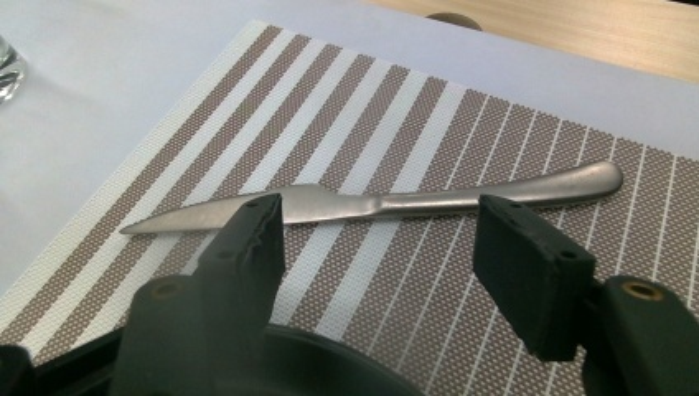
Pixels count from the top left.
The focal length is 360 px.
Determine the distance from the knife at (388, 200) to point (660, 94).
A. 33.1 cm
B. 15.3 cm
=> B
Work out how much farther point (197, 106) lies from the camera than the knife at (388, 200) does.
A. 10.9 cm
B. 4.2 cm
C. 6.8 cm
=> B
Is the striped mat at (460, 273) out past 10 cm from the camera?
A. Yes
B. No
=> A
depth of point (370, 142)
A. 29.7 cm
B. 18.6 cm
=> B
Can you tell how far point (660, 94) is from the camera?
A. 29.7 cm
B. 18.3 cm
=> B
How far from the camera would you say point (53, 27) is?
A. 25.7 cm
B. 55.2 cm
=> A
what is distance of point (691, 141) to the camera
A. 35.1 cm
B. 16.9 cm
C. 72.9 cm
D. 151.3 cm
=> B
